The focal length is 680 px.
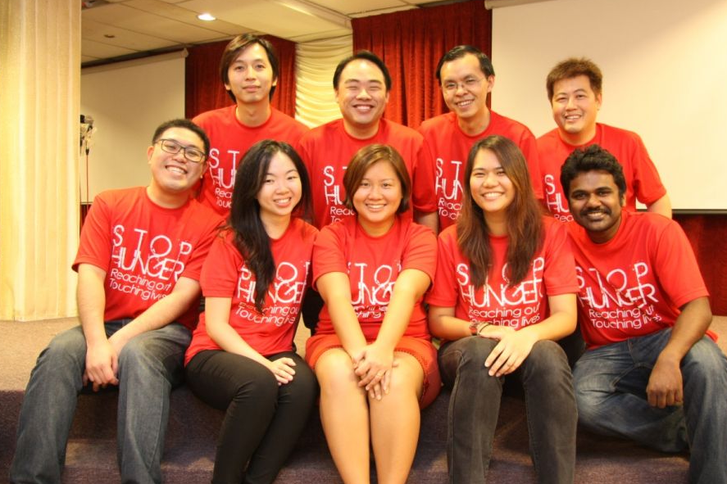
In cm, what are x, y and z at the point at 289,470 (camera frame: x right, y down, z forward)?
(-22, 68, 205)

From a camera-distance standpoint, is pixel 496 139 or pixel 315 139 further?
pixel 315 139

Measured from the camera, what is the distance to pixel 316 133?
2595 mm

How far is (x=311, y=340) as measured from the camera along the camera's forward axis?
2.22 metres

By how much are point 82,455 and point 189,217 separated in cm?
84

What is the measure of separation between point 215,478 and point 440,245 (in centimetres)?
96

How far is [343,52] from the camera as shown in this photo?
652 centimetres

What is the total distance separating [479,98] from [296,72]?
4612mm

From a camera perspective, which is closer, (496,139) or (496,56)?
(496,139)

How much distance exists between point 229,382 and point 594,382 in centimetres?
109

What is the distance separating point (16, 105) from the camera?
4261 mm

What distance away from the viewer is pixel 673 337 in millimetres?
1964

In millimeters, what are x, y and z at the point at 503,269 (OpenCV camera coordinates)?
(432, 86, 2090)

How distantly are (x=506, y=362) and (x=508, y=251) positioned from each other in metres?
0.40

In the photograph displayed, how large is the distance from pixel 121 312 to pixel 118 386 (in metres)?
0.25

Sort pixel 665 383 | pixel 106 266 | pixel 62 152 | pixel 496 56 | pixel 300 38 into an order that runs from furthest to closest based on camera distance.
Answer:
1. pixel 300 38
2. pixel 496 56
3. pixel 62 152
4. pixel 106 266
5. pixel 665 383

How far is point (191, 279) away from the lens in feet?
7.38

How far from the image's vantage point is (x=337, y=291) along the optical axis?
206cm

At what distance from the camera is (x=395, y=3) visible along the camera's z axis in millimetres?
5750

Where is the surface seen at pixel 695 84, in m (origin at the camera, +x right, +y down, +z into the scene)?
(2.30, -1.09, 4.66)

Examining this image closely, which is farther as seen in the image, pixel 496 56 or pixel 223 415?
pixel 496 56

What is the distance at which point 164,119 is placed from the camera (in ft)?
24.8

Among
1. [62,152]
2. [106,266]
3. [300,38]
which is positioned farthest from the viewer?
[300,38]
